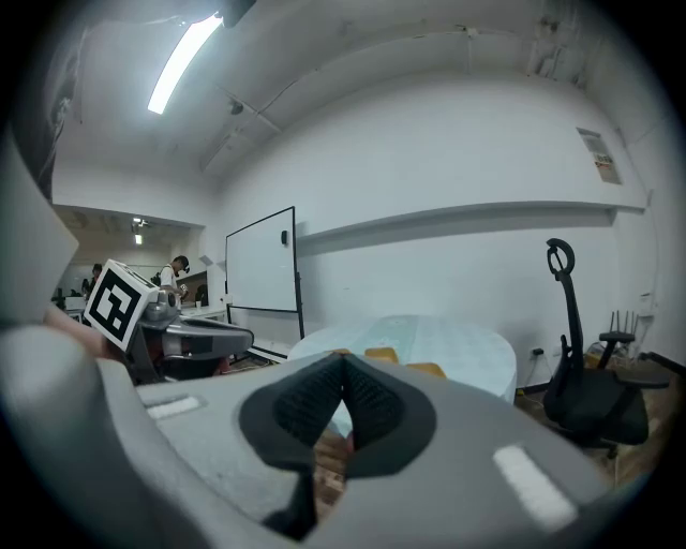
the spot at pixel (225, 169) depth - 91.3 inches.
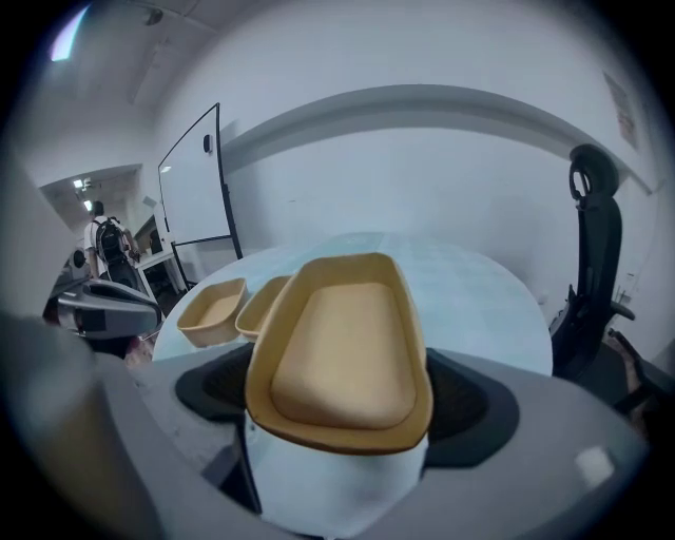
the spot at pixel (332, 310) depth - 5.6 inches.
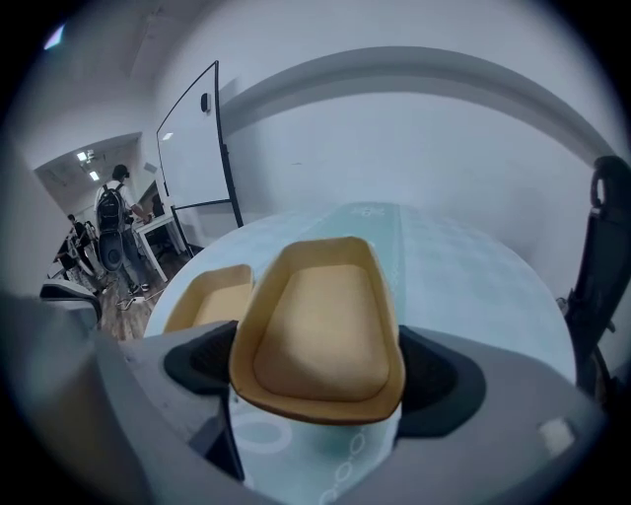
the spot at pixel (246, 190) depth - 43.7 inches.
